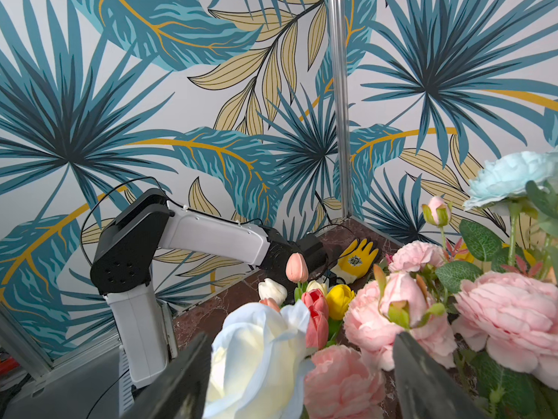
A time-of-flight sensor at the camera times light round trips. Which gives the shorter round trip: the pink peony near (517, 318) or the pale pink bloom near (414, 254)? Return JSON. -> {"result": "the pink peony"}
If the pink peony near (517, 318) were knocked straight sideways toward the farther of the photo's left and right edges, which edge would it head for, right or left? Return JSON. -> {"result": "left"}
